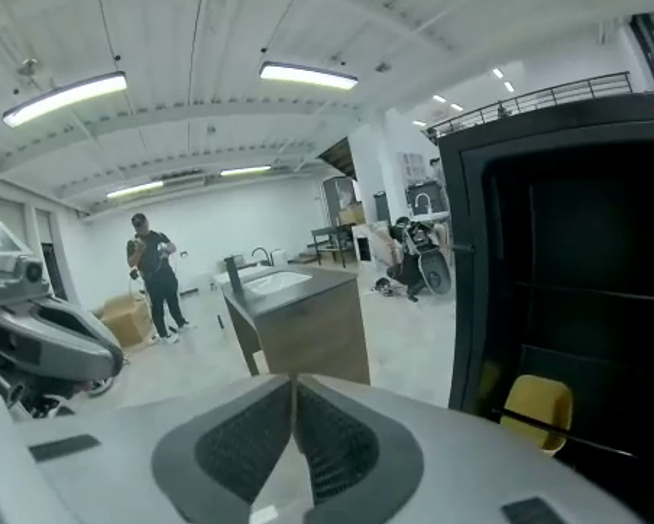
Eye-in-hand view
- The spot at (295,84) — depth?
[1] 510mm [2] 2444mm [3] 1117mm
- 2
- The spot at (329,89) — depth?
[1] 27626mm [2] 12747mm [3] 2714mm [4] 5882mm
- 3
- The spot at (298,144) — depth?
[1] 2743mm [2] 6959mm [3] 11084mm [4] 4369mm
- 4
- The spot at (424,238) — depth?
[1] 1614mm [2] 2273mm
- 2
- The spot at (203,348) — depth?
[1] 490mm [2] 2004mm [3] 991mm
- 2
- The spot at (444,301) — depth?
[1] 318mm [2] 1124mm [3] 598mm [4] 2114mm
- 4
